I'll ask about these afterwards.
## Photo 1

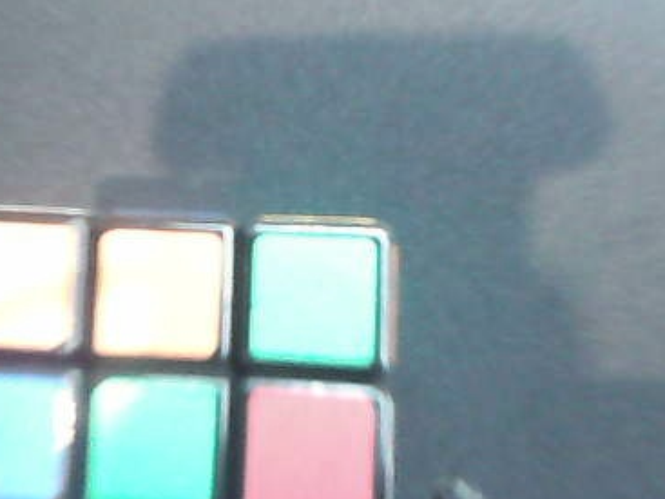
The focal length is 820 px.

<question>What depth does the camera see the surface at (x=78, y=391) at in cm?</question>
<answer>The surface at (x=78, y=391) sits 10.2cm from the camera.</answer>
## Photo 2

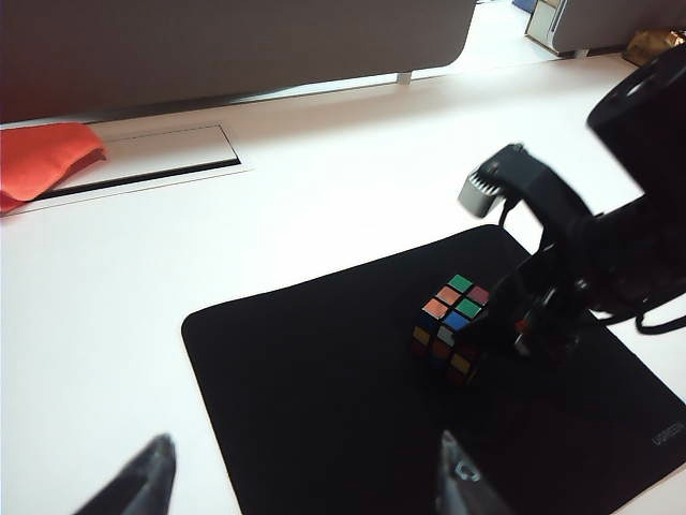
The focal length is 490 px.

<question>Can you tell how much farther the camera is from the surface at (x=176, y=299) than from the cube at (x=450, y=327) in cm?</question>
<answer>The depth of the surface at (x=176, y=299) exceeds that of the cube at (x=450, y=327) by 6.6cm.</answer>
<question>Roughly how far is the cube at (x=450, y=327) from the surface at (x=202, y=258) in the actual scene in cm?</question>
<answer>In the real scene, the cube at (x=450, y=327) and the surface at (x=202, y=258) are separated by 25.4cm, point to point.</answer>
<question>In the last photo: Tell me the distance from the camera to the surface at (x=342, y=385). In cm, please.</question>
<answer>From the lens, the surface at (x=342, y=385) is about 39.6cm away.</answer>
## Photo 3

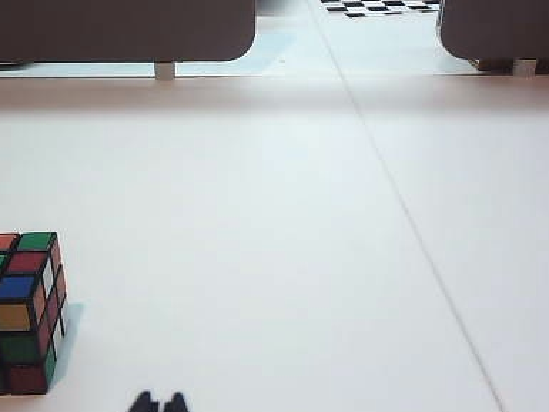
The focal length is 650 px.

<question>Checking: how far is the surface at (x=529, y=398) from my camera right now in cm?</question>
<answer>The surface at (x=529, y=398) lies at roughly 32.7cm from the camera.</answer>
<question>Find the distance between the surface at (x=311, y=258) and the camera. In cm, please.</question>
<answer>Seen from the camera, the surface at (x=311, y=258) lies at a depth of 42.1cm.</answer>
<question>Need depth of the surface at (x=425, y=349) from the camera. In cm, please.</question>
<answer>The surface at (x=425, y=349) sits 35.3cm from the camera.</answer>
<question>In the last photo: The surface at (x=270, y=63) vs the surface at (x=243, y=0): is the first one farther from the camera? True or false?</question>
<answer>True</answer>
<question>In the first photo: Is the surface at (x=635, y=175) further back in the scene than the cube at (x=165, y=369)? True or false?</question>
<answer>True</answer>
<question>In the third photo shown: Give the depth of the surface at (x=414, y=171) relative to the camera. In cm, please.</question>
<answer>Judging by eye, the surface at (x=414, y=171) is 53.2cm from the camera.</answer>
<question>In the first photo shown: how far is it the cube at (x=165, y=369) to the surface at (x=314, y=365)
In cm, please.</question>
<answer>The vector from the cube at (x=165, y=369) to the surface at (x=314, y=365) has a length of 1.8cm.</answer>
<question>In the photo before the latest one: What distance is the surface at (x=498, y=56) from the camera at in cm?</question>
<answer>The surface at (x=498, y=56) is at a depth of 91.5cm.</answer>
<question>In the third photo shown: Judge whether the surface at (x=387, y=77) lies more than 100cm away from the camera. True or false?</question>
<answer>False</answer>
